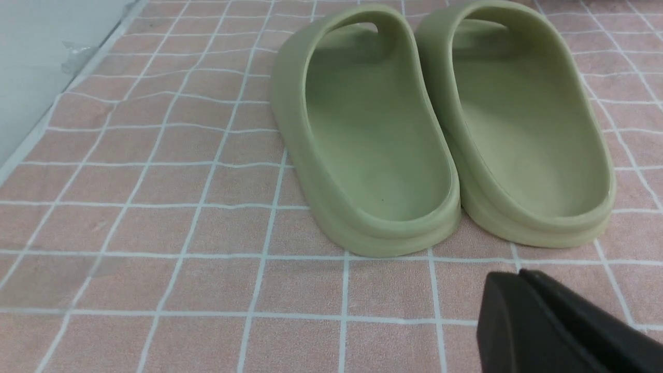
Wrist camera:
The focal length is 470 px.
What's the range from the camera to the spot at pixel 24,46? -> About 50.4 centimeters.
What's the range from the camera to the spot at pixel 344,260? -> About 27.2 centimeters.
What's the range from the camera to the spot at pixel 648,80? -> About 39.0 centimeters.
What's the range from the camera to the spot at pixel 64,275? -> About 27.2 centimeters.
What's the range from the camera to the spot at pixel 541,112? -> About 32.5 centimeters.
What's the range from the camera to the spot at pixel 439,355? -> About 22.9 centimeters.
